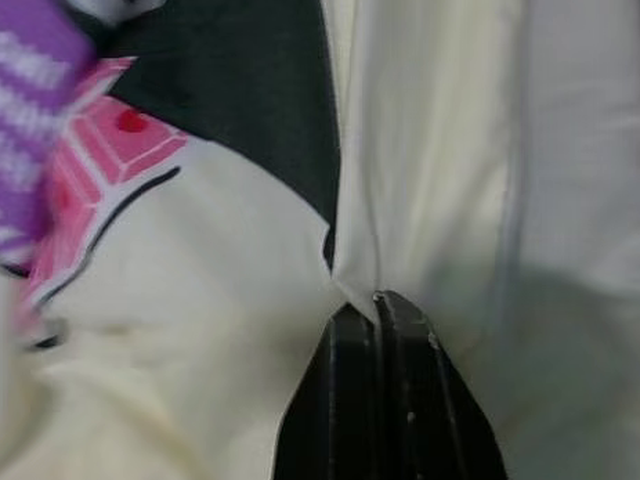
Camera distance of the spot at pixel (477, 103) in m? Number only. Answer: 0.110
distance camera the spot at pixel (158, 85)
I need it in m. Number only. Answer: 0.115
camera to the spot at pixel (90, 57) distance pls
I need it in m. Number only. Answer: 0.121
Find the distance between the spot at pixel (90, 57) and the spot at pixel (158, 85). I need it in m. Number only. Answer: 0.019
